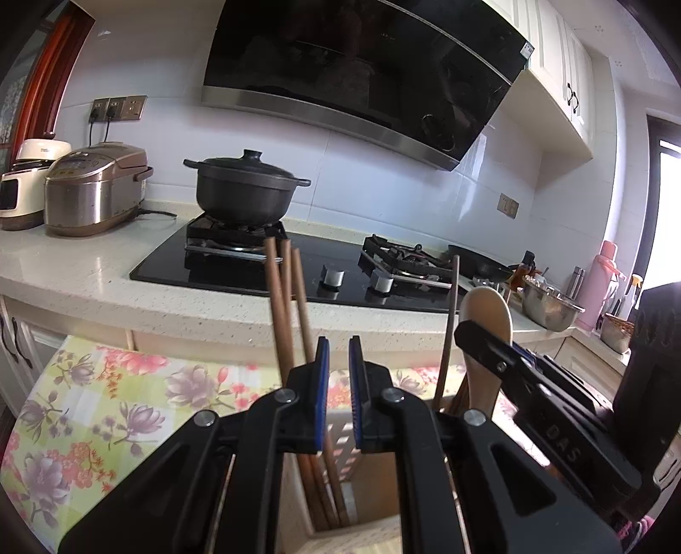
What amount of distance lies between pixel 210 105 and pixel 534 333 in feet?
3.83

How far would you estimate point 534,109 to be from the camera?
725 millimetres

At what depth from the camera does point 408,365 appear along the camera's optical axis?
18.15 inches

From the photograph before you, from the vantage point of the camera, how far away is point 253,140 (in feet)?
2.40

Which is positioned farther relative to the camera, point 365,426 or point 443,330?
point 443,330

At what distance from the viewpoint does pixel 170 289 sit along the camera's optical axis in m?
0.33

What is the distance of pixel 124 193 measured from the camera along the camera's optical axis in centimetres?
46.2

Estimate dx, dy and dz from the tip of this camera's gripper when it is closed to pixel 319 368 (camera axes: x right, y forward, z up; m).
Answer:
(-0.007, -0.034, 0.001)

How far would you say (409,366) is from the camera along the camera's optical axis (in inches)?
18.25

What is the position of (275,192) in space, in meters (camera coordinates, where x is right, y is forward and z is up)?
(-0.130, 0.498, 0.177)

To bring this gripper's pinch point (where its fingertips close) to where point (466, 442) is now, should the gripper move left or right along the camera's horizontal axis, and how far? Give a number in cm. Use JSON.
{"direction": "right", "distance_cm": 3.7}

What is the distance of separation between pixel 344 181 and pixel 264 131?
1.077 feet

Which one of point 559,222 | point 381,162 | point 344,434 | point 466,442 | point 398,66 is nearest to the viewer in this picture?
point 466,442

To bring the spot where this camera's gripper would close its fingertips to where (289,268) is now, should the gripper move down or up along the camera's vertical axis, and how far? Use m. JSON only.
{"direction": "up", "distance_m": 0.042}

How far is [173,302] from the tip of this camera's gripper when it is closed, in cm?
27.9

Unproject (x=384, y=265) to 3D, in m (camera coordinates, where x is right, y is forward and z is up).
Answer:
(0.113, 0.656, 0.037)

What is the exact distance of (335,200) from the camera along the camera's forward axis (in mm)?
894

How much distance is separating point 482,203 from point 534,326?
0.70 meters

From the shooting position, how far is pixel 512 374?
4.19 inches

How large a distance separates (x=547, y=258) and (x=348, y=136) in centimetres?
117.9

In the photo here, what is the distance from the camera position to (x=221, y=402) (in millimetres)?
288

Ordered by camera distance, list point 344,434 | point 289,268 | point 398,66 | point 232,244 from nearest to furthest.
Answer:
point 289,268 < point 344,434 < point 232,244 < point 398,66

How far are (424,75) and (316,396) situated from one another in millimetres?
855

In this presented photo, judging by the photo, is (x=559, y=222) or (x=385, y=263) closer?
(x=385, y=263)

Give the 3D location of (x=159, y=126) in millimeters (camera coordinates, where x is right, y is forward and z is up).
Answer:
(-594, 604, 508)

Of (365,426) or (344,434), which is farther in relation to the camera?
(344,434)
